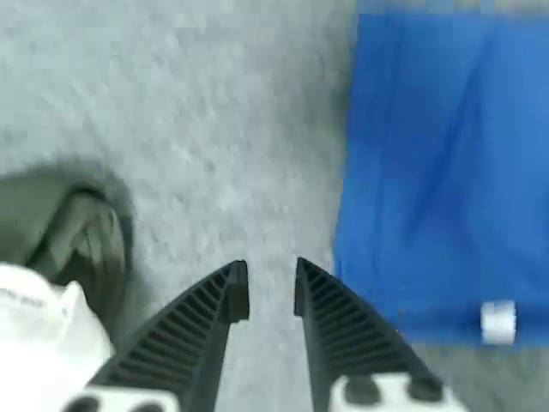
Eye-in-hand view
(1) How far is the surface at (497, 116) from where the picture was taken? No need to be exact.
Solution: 19 cm
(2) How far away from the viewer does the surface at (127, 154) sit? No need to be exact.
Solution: 21 cm
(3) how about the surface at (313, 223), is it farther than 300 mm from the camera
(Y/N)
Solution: N
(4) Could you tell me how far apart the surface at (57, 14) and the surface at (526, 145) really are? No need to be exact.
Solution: 24 cm
